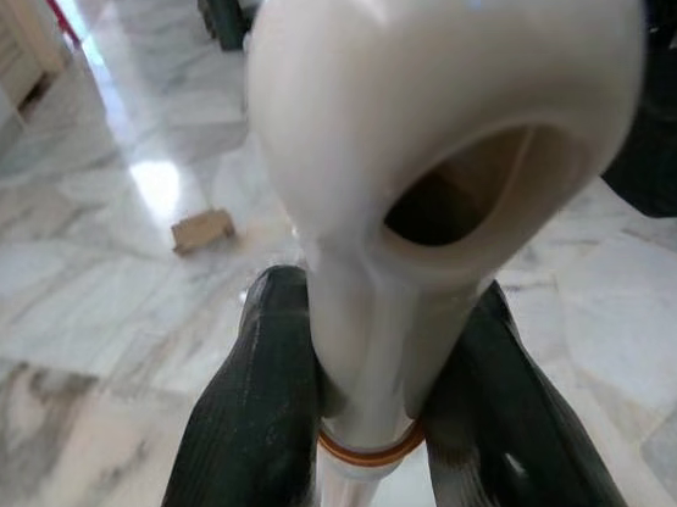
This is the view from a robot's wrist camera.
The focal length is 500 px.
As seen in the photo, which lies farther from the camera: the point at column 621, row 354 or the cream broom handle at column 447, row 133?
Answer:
The point at column 621, row 354.
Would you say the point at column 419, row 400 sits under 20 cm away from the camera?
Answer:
Yes.
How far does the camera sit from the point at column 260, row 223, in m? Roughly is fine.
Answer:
1.31 m.
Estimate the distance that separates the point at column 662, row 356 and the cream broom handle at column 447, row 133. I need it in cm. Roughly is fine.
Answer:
102 cm.
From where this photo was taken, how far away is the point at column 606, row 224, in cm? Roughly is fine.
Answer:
113 cm.
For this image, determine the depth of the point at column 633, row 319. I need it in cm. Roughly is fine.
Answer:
94 cm.
